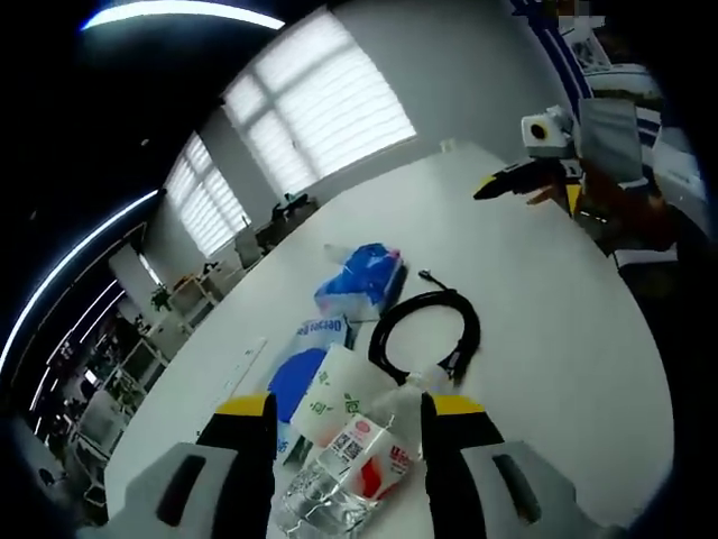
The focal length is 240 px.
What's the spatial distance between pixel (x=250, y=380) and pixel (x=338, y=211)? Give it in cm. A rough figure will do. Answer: About 94cm apart.
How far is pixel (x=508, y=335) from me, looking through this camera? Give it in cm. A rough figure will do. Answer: 20cm.
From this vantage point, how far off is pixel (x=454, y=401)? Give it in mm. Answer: Roughly 91mm.
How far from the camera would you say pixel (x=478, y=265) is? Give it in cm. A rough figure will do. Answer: Its depth is about 30cm.
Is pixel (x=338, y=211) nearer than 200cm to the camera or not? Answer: Yes
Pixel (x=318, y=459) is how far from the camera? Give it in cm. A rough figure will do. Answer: 14cm or so.
